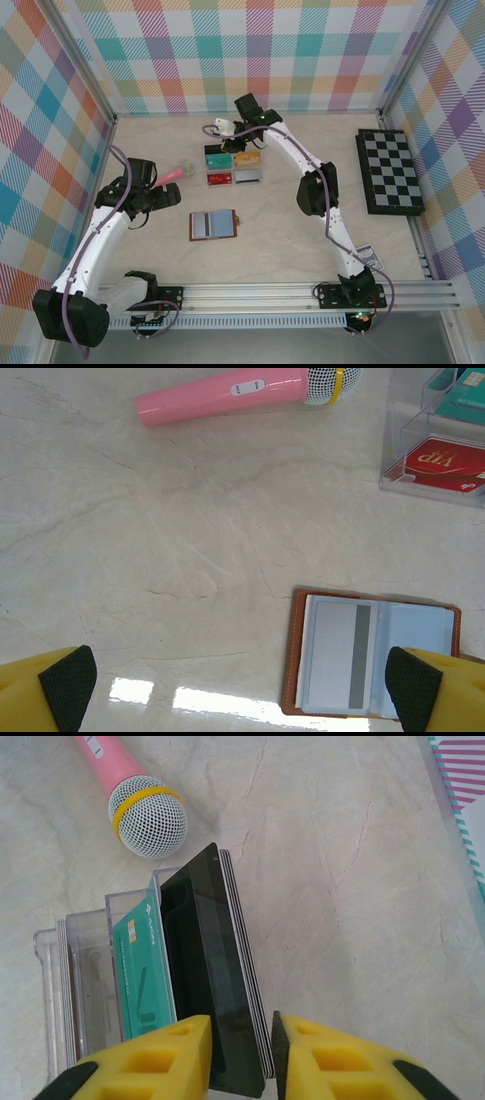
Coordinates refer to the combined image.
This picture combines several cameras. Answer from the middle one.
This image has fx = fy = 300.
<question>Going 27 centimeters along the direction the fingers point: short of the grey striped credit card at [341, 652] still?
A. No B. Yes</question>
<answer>A.</answer>
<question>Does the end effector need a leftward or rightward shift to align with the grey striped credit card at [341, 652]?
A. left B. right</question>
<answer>B.</answer>
